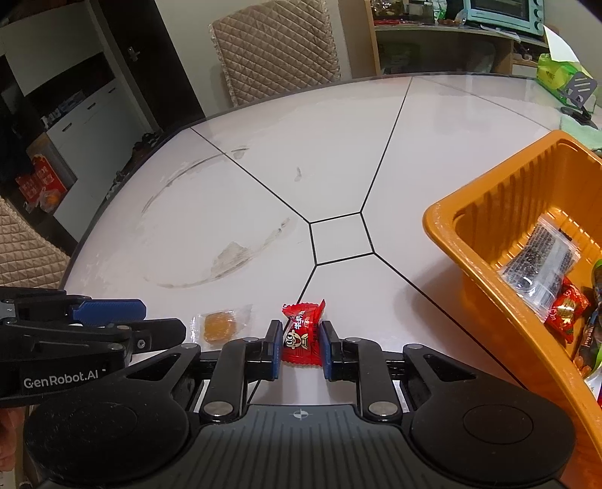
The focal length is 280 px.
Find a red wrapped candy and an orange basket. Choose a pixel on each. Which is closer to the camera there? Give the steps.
Red wrapped candy: pixel (305, 316), depth ≈ 14.5 cm
Orange basket: pixel (452, 226), depth ≈ 12.2 cm
Depths: 12.2 < 14.5
Closer: orange basket
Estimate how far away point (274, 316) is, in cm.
19.4
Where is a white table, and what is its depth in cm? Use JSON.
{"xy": [263, 169], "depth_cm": 30.9}
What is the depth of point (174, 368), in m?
0.072
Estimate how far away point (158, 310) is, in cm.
22.3
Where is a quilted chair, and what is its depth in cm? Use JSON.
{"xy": [275, 49], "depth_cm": 81.5}
